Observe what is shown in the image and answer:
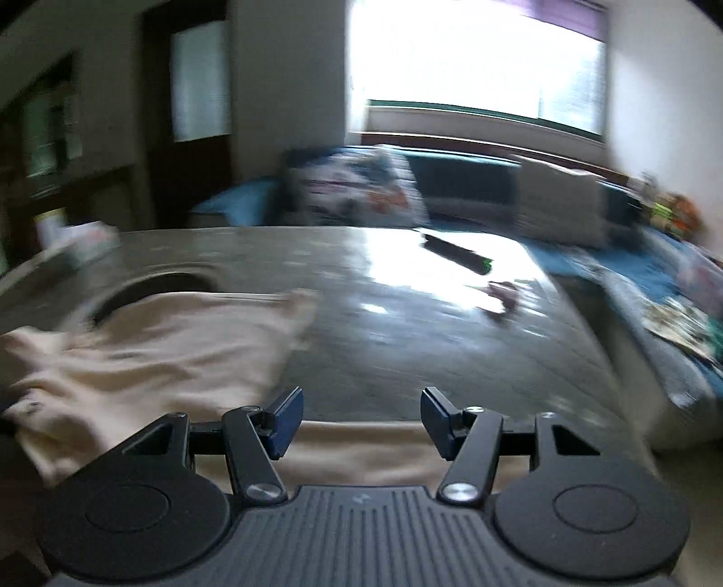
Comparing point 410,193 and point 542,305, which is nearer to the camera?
point 542,305

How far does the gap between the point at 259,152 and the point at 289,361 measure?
2.047m

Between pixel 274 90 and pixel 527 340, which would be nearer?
pixel 527 340

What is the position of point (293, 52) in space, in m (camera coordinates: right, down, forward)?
(-0.417, -1.611, 1.572)

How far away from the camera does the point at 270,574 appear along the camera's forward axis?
0.037m

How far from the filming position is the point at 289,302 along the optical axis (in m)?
0.407

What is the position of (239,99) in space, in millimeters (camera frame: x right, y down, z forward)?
(-800, -1405, 1763)

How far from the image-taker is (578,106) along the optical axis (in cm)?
198.8

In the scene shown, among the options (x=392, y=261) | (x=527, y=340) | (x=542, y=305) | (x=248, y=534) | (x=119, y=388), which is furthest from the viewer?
(x=392, y=261)

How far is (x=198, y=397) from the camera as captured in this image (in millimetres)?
272

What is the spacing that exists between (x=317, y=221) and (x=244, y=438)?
156.2 cm

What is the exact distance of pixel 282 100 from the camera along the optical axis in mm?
1756

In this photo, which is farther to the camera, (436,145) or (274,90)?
(436,145)

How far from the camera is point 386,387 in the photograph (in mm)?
301

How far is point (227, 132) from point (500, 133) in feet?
6.596

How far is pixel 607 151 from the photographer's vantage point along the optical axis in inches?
79.70

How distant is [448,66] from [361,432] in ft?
9.266

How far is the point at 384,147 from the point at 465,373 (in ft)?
5.478

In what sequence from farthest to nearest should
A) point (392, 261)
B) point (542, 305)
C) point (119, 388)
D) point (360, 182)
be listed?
point (360, 182) → point (392, 261) → point (542, 305) → point (119, 388)

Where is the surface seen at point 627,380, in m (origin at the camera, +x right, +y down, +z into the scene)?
(1.075, 0.268, 1.025)

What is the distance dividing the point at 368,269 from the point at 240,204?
46.40 inches

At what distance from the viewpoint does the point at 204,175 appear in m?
2.209

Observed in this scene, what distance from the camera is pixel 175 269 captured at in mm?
527
